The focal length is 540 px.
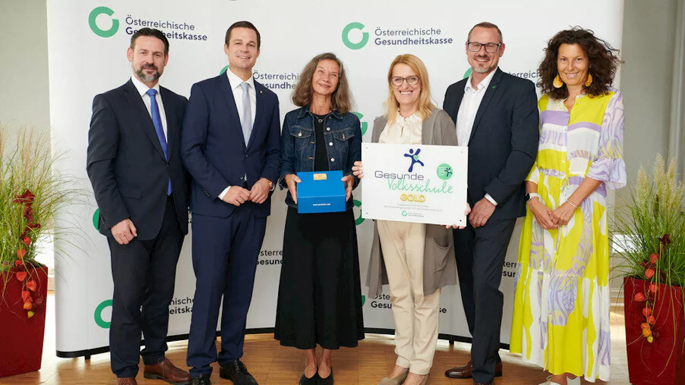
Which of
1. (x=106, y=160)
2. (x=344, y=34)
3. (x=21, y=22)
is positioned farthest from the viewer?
(x=21, y=22)

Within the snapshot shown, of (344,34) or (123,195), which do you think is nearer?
(123,195)

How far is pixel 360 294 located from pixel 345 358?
0.82 metres

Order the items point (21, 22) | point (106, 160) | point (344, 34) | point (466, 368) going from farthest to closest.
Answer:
point (21, 22)
point (344, 34)
point (466, 368)
point (106, 160)

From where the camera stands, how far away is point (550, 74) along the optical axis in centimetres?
319

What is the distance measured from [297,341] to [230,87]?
1564 millimetres

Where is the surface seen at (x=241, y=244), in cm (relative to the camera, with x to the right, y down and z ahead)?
(-61, 32, 330)

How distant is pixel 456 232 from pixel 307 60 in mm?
1805

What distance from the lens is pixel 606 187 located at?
314cm

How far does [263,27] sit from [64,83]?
4.84 ft

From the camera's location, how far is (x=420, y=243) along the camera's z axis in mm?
3082

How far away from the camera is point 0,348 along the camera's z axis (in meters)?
3.41

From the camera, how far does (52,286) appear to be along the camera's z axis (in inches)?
223

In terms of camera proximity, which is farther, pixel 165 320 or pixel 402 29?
pixel 402 29

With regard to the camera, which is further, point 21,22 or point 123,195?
point 21,22

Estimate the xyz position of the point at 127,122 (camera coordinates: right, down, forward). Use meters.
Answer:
(-1.22, -0.40, 3.10)

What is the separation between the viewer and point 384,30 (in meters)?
4.17

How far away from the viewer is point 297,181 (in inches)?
120

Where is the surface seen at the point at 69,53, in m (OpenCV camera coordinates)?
(-1.82, -0.93, 3.62)

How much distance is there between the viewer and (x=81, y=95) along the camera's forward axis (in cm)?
365

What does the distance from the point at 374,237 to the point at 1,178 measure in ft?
7.72

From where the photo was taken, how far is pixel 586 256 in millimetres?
3021

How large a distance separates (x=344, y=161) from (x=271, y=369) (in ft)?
5.07
